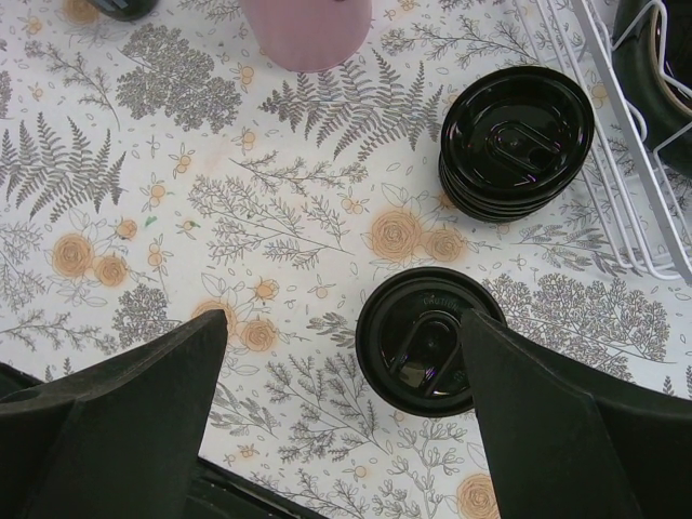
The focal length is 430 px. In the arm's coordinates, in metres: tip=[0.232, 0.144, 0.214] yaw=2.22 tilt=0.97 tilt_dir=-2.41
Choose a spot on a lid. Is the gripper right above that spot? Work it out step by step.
Lid: at (409, 346)
Going straight down, the gripper lands at: (365, 313)
Gap right in the image ≈ 0.026 m
Gap up in the image ≈ -0.019 m
Image right, in the arm's axes = (cos(yaw), sin(yaw)) = (cos(2.22), sin(2.22)) = (-0.605, 0.797)
Image up, in the arm's axes = (-sin(yaw), cos(yaw)) = (-0.797, -0.605)
Move = gap right × image right + gap up × image up = 0.026 × (-0.605, 0.797) + (-0.019) × (-0.797, -0.605) = (-0.001, 0.032) m
Target = tip + move = (0.232, 0.144) + (-0.001, 0.032) = (0.231, 0.176) m
Length of the move = √((-0.001)² + 0.032²) = 0.032 m
Lined up (within 0.02 m)? 0.032 ≥ 0.02, so no
